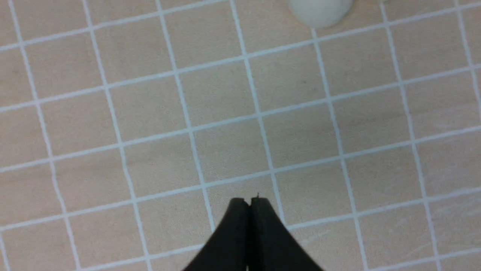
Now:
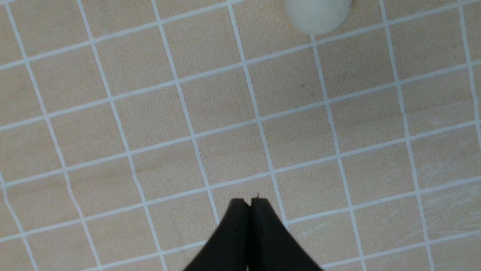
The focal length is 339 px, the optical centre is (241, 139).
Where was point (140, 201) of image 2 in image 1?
[129, 197]
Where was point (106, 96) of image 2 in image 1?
[101, 84]
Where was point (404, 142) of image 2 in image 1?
[409, 145]
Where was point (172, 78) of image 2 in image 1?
[170, 68]
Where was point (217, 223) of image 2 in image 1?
[211, 224]
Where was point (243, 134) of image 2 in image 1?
[242, 129]
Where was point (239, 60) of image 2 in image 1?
[240, 53]
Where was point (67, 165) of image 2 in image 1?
[54, 154]
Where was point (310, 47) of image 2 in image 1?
[312, 43]
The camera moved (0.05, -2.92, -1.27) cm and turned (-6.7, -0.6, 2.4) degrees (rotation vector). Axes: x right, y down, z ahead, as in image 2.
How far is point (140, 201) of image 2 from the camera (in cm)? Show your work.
Same point in image 1: (129, 197)
Lens distortion: small
Corrected for the turn = (129, 197) rotated by (6.7, 0.6, -2.4) degrees = (136, 161)
Parallax in y = 161 - 201 = -40 px
Pixels from centre = 161 - 139 = 22 px
Depth = (focal length * move down - pixels from centre * move ahead) / parallax = (339 * (-2.92) - 22 * (-1.27)) / (-40) = (-989.88 - (-27.94)) / (-40) = -961.94 / (-40) = 24.0 cm
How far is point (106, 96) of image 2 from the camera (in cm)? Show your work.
Same point in image 1: (101, 84)
Lens distortion: small
Corrected for the turn = (101, 84) rotated by (6.7, 0.6, -2.4) degrees = (99, 49)
Parallax in y = 49 - 96 = -47 px
Pixels from centre = 49 - 139 = -90 px
Depth = (focal length * move down - pixels from centre * move ahead) / parallax = (339 * (-2.92) - (-90) * (-1.27)) / (-47) = (-989.88 - 114.3) / (-47) = -1104.18 / (-47) = 23.5 cm
